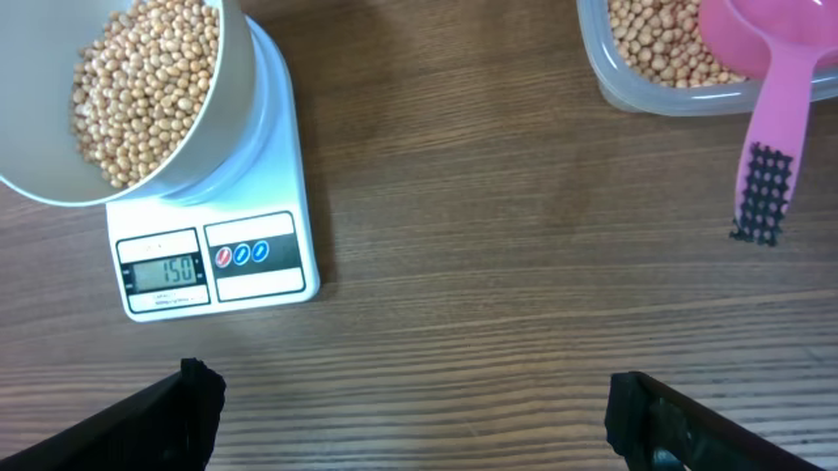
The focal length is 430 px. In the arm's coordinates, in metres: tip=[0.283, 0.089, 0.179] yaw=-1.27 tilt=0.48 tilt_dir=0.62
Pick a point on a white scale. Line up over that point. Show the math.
White scale: pixel (214, 247)
Where the gripper would land: (461, 295)
Gap right in the image ≈ -0.170 m
Gap up in the image ≈ 0.031 m
Image right, in the arm's axes = (cos(yaw), sin(yaw)) = (cos(-1.27), sin(-1.27)) = (0.296, -0.955)
Image up, in the arm's axes = (-sin(yaw), cos(yaw)) = (0.955, 0.296)
Move = gap right × image right + gap up × image up = -0.170 × (0.296, -0.955) + 0.031 × (0.955, 0.296) = (-0.021, 0.172) m
Goal = tip + move = (0.283, 0.089) + (-0.021, 0.172) = (0.262, 0.261) m
Length of the move = √((-0.021)² + 0.172²) = 0.173 m
Lined up already (within 0.02 m)? 0.173 ≥ 0.02, so no
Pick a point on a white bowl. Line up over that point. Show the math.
White bowl: pixel (47, 26)
Where the gripper would land: (461, 295)
Gap right in the image ≈ -0.253 m
Gap up in the image ≈ 0.167 m
Image right, in the arm's axes = (cos(yaw), sin(yaw)) = (cos(-1.27), sin(-1.27)) = (0.296, -0.955)
Image up, in the arm's axes = (-sin(yaw), cos(yaw)) = (0.955, 0.296)
Move = gap right × image right + gap up × image up = -0.253 × (0.296, -0.955) + 0.167 × (0.955, 0.296) = (0.085, 0.291) m
Goal = tip + move = (0.283, 0.089) + (0.085, 0.291) = (0.368, 0.380) m
Length of the move = √(0.085² + 0.291²) = 0.303 m
Lined up already (within 0.02 m)? 0.303 ≥ 0.02, so no
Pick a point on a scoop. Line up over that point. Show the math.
Scoop: pixel (778, 39)
Where the gripper would land: (461, 295)
Gap right in the image ≈ 0.144 m
Gap up in the image ≈ 0.125 m
Image right, in the arm's axes = (cos(yaw), sin(yaw)) = (cos(-1.27), sin(-1.27)) = (0.296, -0.955)
Image up, in the arm's axes = (-sin(yaw), cos(yaw)) = (0.955, 0.296)
Move = gap right × image right + gap up × image up = 0.144 × (0.296, -0.955) + 0.125 × (0.955, 0.296) = (0.162, -0.101) m
Goal = tip + move = (0.283, 0.089) + (0.162, -0.101) = (0.445, -0.012) m
Length of the move = √(0.162² + (-0.101)²) = 0.191 m
Lined up already (within 0.02 m)? 0.191 ≥ 0.02, so no
